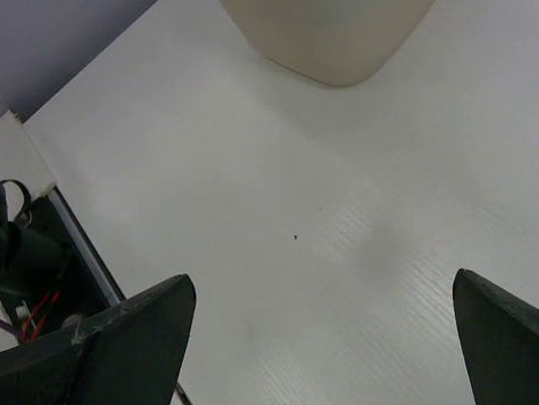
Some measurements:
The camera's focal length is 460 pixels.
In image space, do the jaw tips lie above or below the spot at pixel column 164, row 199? below
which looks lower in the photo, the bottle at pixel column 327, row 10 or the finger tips the finger tips
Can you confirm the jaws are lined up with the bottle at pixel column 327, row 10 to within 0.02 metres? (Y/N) N
